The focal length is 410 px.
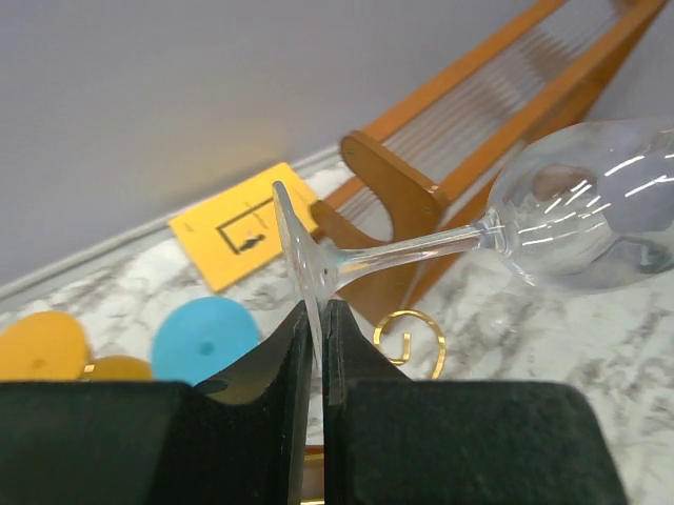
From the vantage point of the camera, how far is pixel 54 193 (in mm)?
522

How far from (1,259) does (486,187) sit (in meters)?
0.647

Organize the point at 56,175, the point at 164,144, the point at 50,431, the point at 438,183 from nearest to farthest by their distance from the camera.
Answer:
the point at 50,431 → the point at 438,183 → the point at 56,175 → the point at 164,144

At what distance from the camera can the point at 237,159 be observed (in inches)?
25.82

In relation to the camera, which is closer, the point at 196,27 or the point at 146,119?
the point at 196,27

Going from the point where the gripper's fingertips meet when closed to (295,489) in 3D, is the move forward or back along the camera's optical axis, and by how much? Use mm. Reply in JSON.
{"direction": "back", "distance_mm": 74}

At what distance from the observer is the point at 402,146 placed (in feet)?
1.219

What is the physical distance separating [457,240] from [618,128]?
6.8 centimetres

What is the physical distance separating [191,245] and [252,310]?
13.9 centimetres

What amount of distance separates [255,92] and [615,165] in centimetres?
52.8

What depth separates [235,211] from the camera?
2.127 ft

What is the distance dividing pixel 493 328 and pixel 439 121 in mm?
331

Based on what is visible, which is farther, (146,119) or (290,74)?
(290,74)

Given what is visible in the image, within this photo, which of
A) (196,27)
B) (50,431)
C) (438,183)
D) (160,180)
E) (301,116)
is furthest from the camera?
(301,116)

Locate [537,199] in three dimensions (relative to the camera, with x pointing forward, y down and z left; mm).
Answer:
(149, -21, -71)

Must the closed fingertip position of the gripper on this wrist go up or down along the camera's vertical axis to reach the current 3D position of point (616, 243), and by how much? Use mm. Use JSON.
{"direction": "up", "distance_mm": 23}

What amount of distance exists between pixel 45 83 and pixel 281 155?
34.9cm

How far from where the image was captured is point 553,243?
0.149m

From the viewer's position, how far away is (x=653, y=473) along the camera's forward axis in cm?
50.4

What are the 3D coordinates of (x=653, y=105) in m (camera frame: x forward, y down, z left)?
(0.689, -0.257, -0.527)

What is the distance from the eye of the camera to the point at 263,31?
0.512 metres

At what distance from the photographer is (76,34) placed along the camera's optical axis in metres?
0.404

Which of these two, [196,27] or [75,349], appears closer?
[75,349]

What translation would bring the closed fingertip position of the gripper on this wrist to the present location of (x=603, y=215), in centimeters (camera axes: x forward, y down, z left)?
(-0.9, -3.3, -9.7)

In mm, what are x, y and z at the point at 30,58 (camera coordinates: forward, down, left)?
(398, -195, 303)

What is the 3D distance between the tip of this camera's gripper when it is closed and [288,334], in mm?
43

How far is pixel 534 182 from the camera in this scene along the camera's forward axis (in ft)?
0.490
